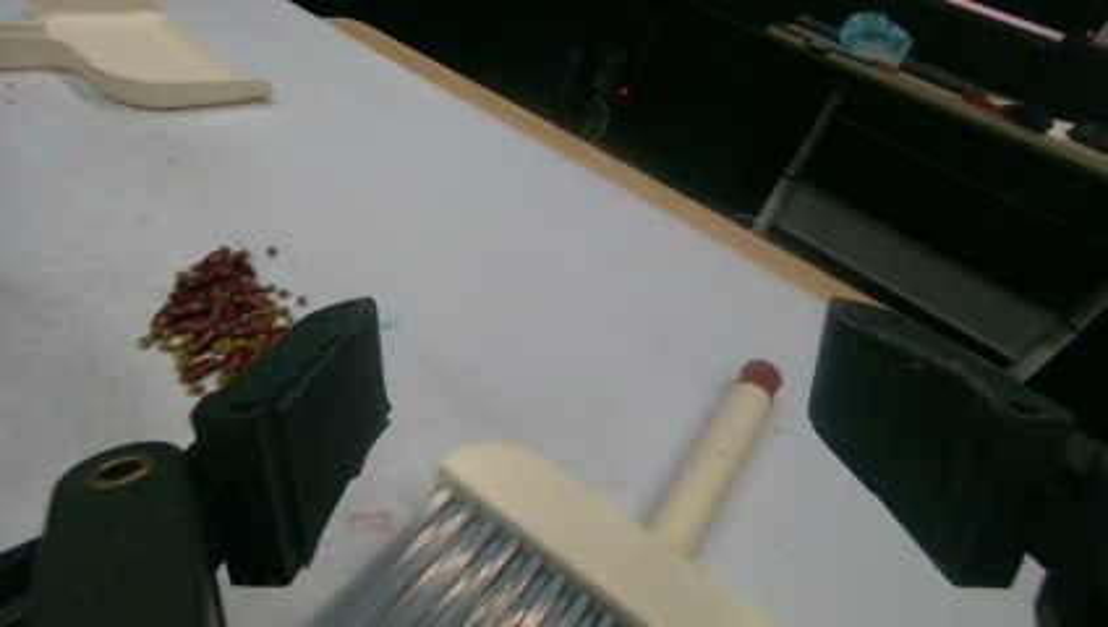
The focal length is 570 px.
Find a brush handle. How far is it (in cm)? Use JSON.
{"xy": [683, 515], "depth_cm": 22.6}
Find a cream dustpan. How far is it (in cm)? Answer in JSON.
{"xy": [108, 40], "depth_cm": 42.8}
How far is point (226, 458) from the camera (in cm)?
6.3
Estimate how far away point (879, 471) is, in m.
0.080
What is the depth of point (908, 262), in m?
1.511
